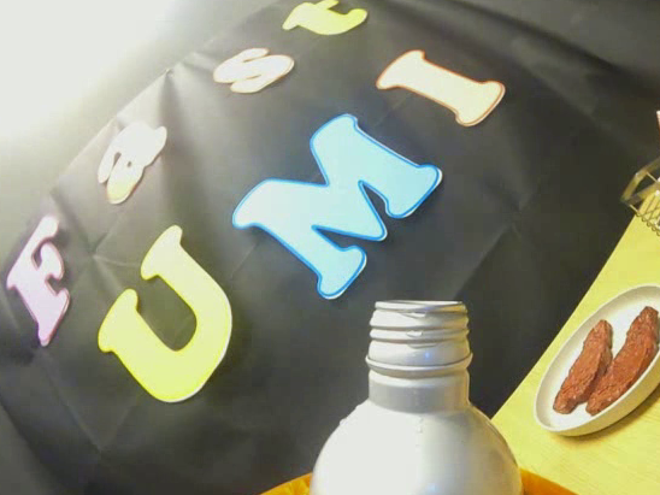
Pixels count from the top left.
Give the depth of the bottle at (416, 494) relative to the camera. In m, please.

About 0.073m

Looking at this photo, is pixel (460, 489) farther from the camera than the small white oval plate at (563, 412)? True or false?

False

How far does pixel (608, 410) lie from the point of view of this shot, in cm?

About 20.9cm

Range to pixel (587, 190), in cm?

About 62.7cm

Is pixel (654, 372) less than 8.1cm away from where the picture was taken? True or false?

False

